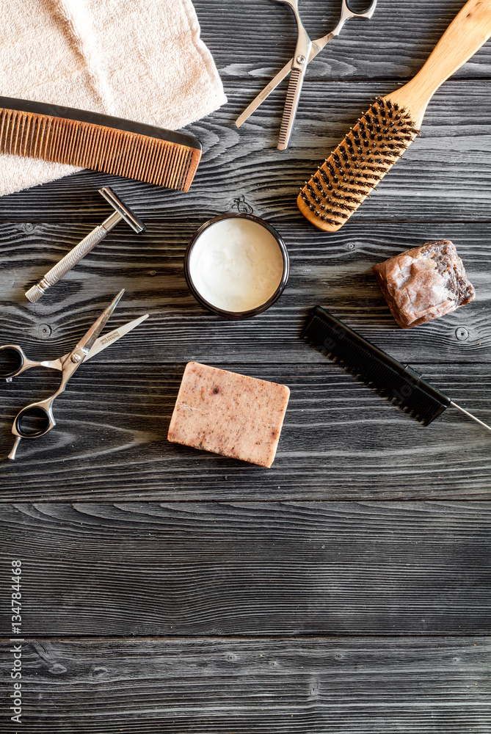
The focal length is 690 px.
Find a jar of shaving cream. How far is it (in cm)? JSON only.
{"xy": [236, 266], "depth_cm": 49.2}
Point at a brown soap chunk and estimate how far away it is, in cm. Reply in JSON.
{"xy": [229, 413], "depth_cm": 49.1}
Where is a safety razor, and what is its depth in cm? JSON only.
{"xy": [87, 243], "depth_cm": 49.7}
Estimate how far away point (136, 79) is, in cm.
49.8
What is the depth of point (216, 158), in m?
0.51
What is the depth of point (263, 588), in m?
0.51
